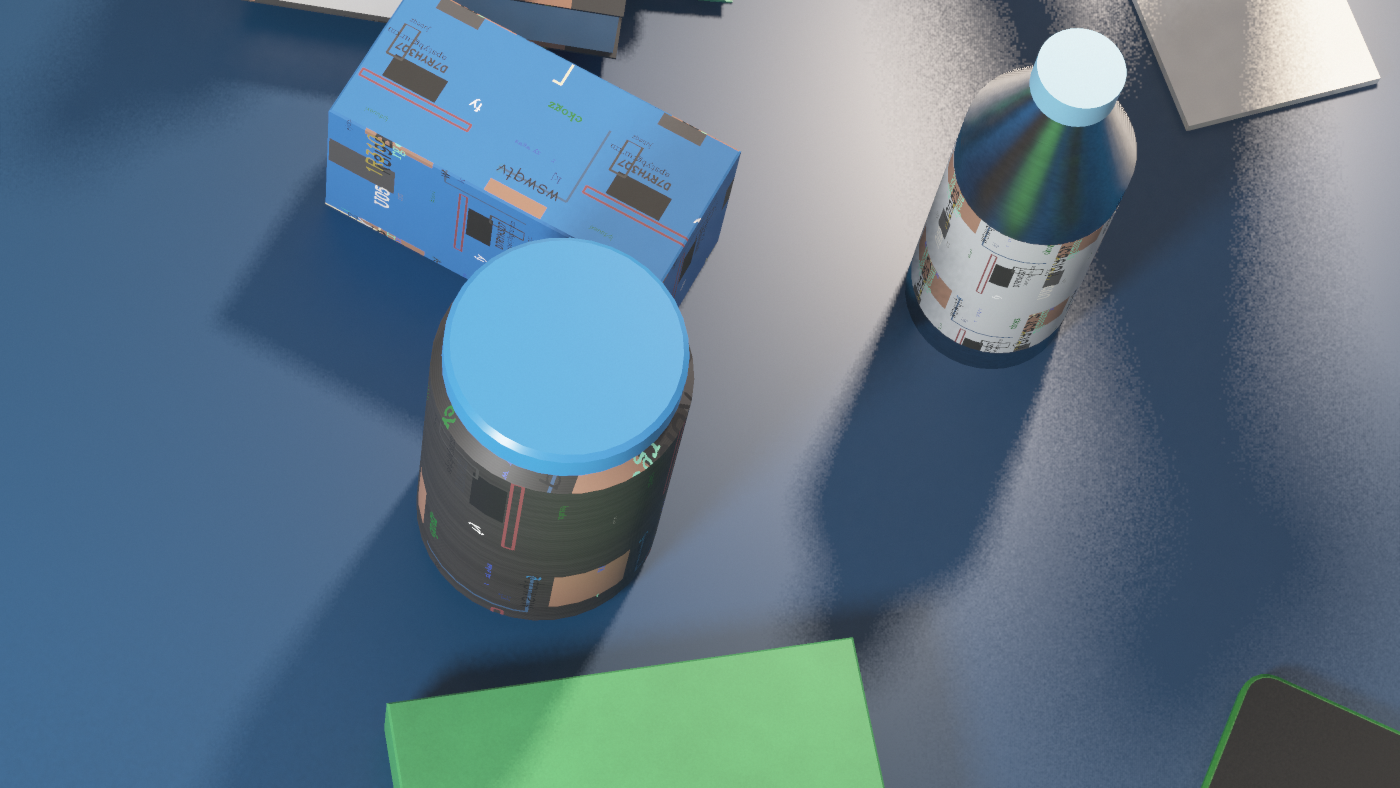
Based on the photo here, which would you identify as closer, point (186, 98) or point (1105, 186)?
point (1105, 186)

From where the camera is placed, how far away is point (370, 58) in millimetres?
1301

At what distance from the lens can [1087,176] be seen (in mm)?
1240

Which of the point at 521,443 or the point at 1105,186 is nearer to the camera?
the point at 521,443

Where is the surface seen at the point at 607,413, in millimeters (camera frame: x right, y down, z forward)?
(-30, 6, 1179)

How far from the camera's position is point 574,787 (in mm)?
1251

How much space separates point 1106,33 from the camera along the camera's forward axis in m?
1.425

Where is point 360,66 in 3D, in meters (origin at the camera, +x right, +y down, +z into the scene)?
(-0.120, -0.116, 1.300)

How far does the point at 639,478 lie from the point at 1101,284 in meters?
0.259

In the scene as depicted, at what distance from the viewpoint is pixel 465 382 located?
1.178 metres

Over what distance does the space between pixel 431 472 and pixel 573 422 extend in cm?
8.6

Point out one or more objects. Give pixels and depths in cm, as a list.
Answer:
- bottle (1023, 204): 124.7 cm
- box (516, 152): 129.3 cm

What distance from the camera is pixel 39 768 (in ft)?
4.145

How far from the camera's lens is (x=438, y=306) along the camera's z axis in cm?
134.9

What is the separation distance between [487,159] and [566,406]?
0.475 feet

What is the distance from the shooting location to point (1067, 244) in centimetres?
126.8

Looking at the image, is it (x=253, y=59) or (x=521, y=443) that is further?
(x=253, y=59)

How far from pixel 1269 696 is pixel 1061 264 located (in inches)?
6.87
